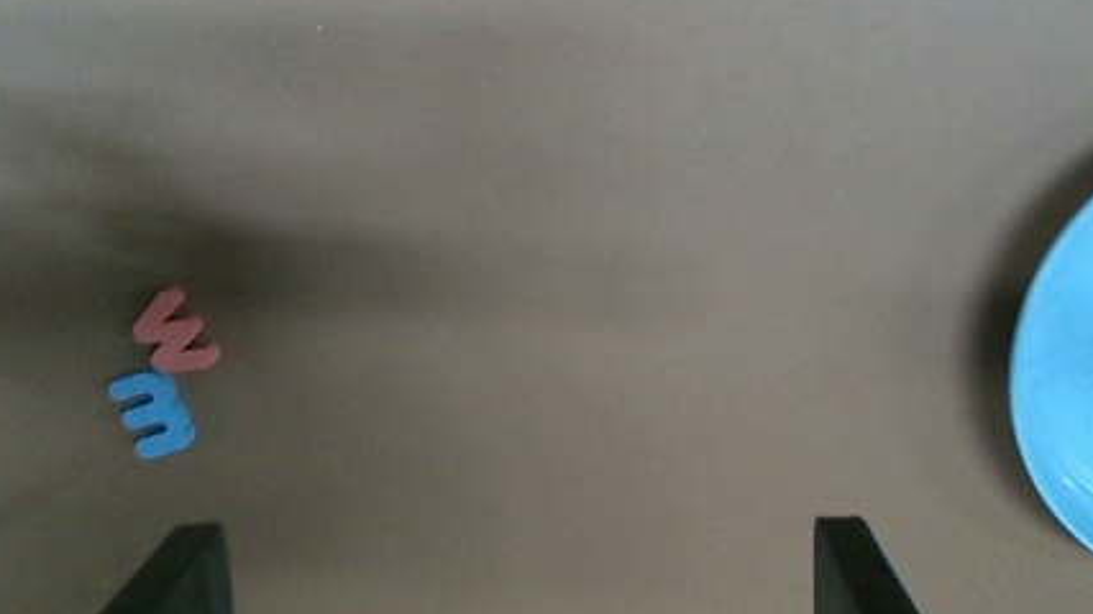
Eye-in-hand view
Where in the image do you see the red letter, and how far from the camera (in mm)?
=> (172,326), 397 millimeters
Confirm or deny: the blue letter at (157,410) is wider than 17 millimeters.
=> yes
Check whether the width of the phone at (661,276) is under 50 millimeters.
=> I don't see the phone anywhere in the frame.
